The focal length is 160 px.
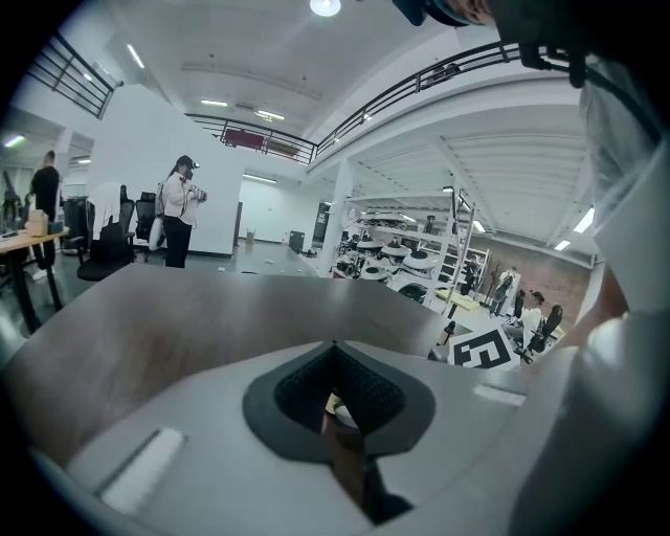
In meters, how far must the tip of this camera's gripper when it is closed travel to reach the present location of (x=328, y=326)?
0.286

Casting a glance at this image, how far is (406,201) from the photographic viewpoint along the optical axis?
1806mm

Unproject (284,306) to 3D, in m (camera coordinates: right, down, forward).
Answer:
(-0.139, 0.118, 0.422)

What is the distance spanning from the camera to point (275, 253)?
425.6cm

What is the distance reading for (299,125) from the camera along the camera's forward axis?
230.19 inches

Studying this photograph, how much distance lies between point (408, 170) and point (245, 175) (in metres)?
4.782

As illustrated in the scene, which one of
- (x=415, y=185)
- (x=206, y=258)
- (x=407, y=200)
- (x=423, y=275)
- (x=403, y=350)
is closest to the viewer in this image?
(x=403, y=350)

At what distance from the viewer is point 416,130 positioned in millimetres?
1345

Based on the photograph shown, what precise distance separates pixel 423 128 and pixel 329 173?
2.803 meters

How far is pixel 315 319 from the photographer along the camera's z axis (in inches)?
15.42

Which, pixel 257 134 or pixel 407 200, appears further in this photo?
pixel 257 134

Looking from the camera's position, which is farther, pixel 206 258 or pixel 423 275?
pixel 206 258

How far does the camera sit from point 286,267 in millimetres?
3265

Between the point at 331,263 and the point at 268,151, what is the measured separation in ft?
13.427

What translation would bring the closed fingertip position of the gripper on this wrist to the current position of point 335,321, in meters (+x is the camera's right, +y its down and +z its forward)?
(-0.004, 0.100, 0.293)

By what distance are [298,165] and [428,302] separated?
496.0cm

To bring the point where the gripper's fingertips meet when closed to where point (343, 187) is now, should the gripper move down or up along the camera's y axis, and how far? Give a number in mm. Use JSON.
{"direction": "up", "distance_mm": 1430}

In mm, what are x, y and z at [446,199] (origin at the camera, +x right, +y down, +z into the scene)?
(1060, -612, 1247)

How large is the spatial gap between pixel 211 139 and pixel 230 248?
226.2cm

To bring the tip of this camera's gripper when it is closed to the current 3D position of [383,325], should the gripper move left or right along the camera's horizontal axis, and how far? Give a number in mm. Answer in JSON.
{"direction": "right", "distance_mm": 137}

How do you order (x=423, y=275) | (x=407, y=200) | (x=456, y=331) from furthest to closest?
1. (x=407, y=200)
2. (x=423, y=275)
3. (x=456, y=331)

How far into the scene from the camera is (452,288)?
152.5 cm

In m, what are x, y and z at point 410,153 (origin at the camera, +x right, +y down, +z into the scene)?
(1.300, -1.882, 2.201)

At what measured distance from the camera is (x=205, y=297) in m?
0.346

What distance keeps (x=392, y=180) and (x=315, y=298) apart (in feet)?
13.676

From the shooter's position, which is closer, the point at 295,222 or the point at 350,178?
the point at 350,178

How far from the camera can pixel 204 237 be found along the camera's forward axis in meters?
2.615
